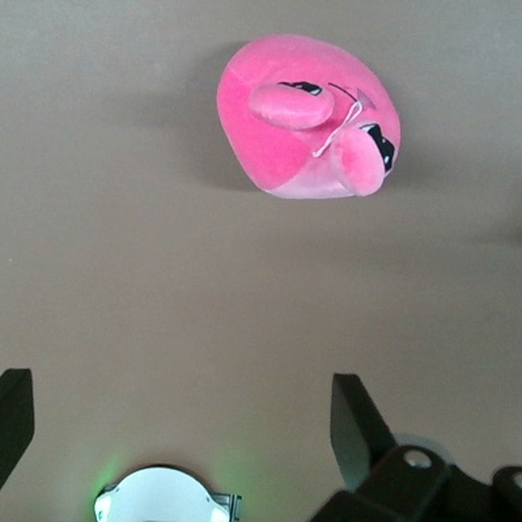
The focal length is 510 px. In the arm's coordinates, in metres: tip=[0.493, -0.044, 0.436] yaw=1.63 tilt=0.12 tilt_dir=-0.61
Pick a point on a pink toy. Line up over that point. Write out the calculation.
Pink toy: at (308, 115)
Spot straight below the gripper: (233, 200)
Offset right in the picture ~ 0.062 m
Offset up in the picture ~ 0.093 m
Picture right, in the arm's axes = (cos(yaw), sin(yaw)) = (cos(1.63), sin(1.63)) = (-0.059, 0.998)
Picture up, in the arm's axes = (-sin(yaw), cos(yaw)) = (-0.998, -0.059)
Move = offset right * picture right + offset up * picture up = 0.062 * (-0.059, 0.998) + 0.093 * (-0.998, -0.059) = (-0.096, 0.056) m
Target = tip + move = (0.493, -0.044) + (-0.096, 0.056) = (0.397, 0.012) m
Distance to move = sqrt((-0.096)**2 + 0.056**2) = 0.111 m
Lined up to begin with (within 0.02 m)? 0.111 >= 0.02, so no
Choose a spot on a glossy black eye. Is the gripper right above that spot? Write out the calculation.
Glossy black eye: at (313, 89)
Spot straight below the gripper: (233, 200)
Offset right in the picture ~ 0.068 m
Offset up in the picture ~ 0.111 m
Picture right, in the arm's axes = (cos(yaw), sin(yaw)) = (cos(1.63), sin(1.63)) = (-0.059, 0.998)
Picture up, in the arm's axes = (-sin(yaw), cos(yaw)) = (-0.998, -0.059)
Move = offset right * picture right + offset up * picture up = 0.068 * (-0.059, 0.998) + 0.111 * (-0.998, -0.059) = (-0.115, 0.061) m
Target = tip + move = (0.493, -0.044) + (-0.115, 0.061) = (0.378, 0.017) m
Distance to move = sqrt((-0.115)**2 + 0.061**2) = 0.130 m
Lined up (within 0.02 m)? 0.130 >= 0.02, so no
